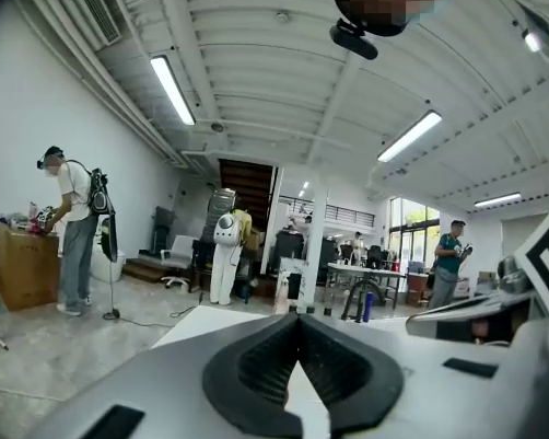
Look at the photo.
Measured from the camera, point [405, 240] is 4.95 m away.
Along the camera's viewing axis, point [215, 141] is 3.28 m out.
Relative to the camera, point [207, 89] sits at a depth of 1.93 m.
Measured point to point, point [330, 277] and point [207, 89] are 3.83 m apart.
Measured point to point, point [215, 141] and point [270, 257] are 2.70 m apart.
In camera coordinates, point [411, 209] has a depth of 4.95 m.
